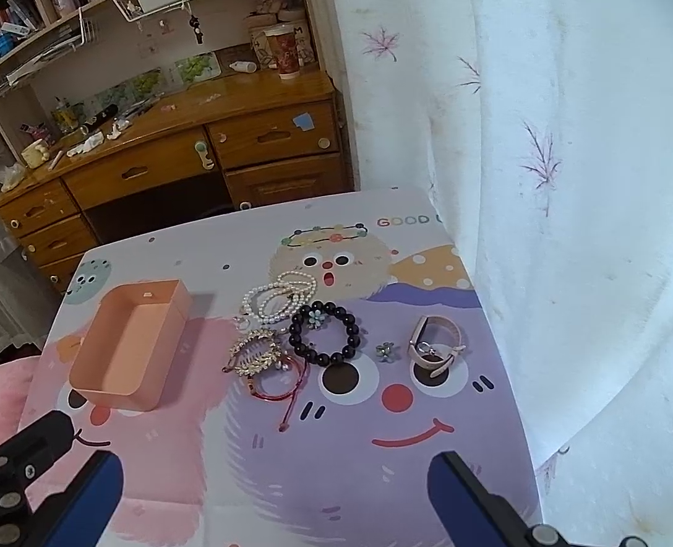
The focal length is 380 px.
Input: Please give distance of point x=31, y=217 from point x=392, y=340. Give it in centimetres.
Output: 124.4 cm.
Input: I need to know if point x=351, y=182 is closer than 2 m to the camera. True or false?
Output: True.
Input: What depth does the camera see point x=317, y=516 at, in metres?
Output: 0.297 m.
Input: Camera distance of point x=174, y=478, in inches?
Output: 12.9 in.
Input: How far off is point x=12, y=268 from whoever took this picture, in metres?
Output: 1.063 m.
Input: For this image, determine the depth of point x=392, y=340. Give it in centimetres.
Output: 43.2 cm.
